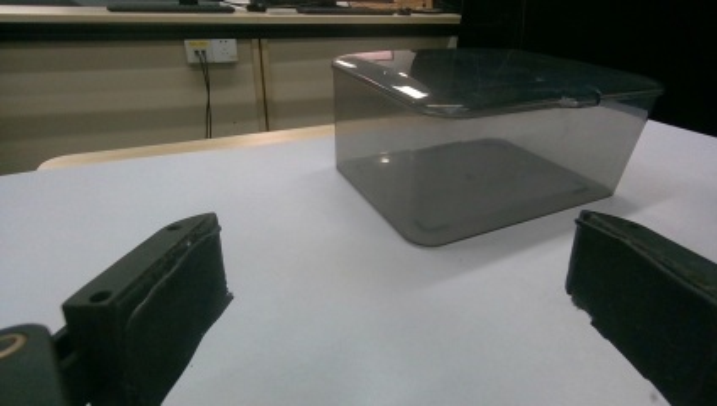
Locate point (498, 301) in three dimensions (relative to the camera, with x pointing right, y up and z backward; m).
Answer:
(0.082, -0.058, -0.216)

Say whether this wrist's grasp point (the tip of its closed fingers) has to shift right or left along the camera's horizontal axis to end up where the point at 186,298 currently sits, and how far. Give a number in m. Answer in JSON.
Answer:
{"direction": "left", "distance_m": 0.046}

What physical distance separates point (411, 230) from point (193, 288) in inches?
7.55

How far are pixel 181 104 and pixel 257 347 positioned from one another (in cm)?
136.3

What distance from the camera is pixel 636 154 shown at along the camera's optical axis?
0.428 m

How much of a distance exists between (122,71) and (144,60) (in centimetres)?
8.0

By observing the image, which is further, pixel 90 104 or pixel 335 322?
pixel 90 104

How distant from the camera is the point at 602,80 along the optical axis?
27.3cm

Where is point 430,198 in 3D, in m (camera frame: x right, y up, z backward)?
(0.046, 0.003, -0.240)

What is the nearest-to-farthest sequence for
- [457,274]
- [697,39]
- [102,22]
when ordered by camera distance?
[457,274]
[697,39]
[102,22]

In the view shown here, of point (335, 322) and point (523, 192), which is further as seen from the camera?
point (523, 192)

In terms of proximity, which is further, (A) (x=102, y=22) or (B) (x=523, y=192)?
(A) (x=102, y=22)

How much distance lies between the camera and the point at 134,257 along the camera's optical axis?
0.073 meters

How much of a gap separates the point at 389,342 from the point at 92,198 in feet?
0.897

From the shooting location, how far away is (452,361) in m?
0.181

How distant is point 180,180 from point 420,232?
0.225m

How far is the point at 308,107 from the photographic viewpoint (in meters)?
1.596

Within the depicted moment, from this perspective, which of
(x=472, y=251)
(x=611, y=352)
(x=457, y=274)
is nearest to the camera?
(x=611, y=352)

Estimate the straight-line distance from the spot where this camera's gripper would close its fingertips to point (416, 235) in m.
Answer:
0.147

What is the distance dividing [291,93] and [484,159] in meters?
1.411

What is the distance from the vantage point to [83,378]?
60 millimetres

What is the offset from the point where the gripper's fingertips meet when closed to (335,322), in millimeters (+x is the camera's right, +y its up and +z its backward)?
(-22, -57, -86)

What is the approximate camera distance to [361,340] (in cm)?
19.0

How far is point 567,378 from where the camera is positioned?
0.175 meters

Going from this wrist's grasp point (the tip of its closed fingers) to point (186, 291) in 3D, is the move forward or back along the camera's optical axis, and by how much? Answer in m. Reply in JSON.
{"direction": "back", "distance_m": 0.035}

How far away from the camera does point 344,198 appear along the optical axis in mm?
315

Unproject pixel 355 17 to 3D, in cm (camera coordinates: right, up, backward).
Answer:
(-1.2, 72.3, -142.3)
